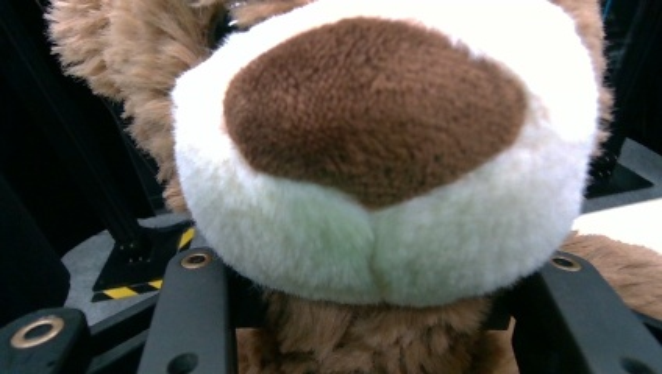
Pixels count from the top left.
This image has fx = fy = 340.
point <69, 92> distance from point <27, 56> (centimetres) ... 16
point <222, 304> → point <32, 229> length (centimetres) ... 143
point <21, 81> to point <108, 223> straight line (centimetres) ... 55
